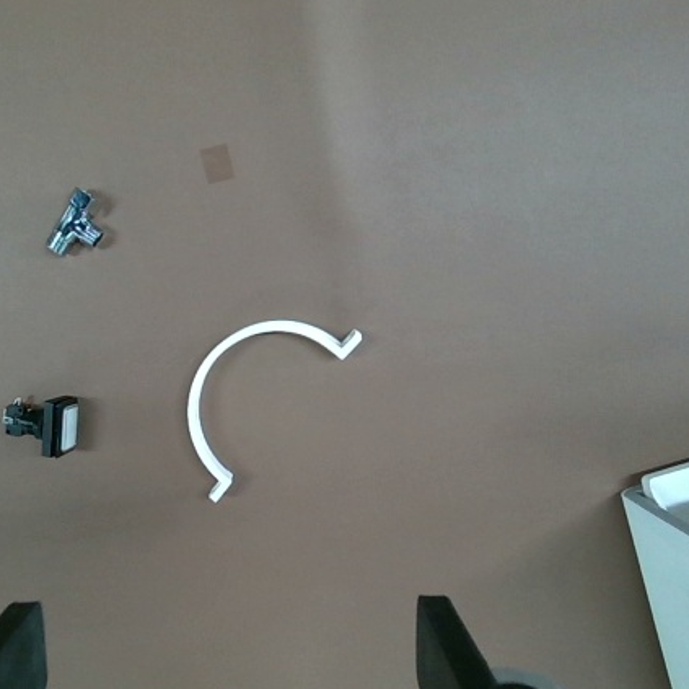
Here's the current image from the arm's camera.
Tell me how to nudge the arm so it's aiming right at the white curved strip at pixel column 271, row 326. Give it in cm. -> 0.7 cm right and 6.9 cm up.
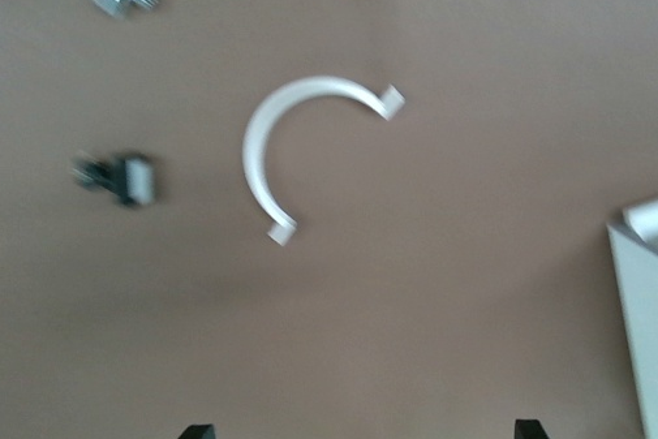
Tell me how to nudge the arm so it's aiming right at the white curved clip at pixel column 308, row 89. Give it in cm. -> 8.2 cm left and 18.3 cm up.
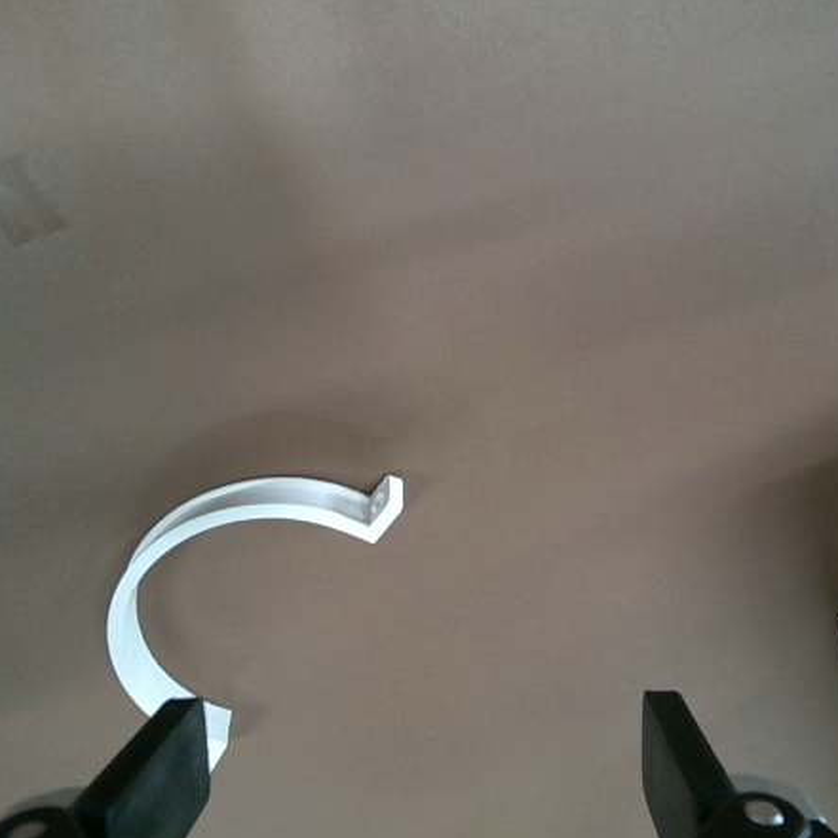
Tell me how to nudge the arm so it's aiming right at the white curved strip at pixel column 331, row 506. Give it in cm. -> 5.9 cm left and 0.9 cm up.
